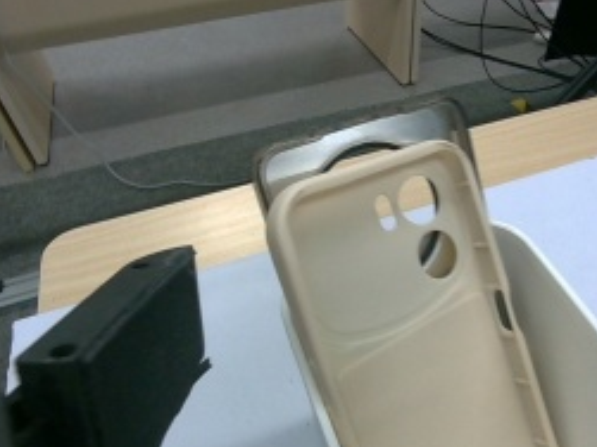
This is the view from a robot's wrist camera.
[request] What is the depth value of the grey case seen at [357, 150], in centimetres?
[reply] The camera is 17.9 cm from the grey case seen at [357, 150].
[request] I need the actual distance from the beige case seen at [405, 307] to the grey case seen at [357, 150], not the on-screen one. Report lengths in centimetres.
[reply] Estimated: 5.7 cm.
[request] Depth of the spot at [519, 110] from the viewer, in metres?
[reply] Maybe 1.568 m.
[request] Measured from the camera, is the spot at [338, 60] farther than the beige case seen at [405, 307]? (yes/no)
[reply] Yes
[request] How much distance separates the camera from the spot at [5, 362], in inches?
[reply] I'd estimate 46.5 in.
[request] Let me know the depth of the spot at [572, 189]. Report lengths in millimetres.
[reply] About 344 mm.
